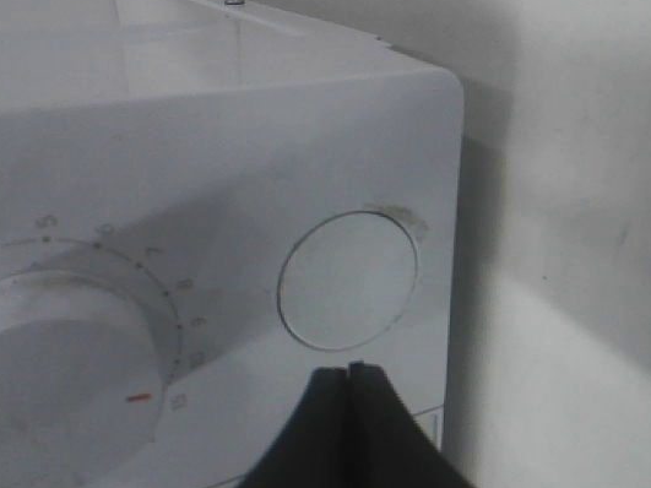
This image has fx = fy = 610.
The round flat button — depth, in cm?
13.9 cm
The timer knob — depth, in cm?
10.1 cm
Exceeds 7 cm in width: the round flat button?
no
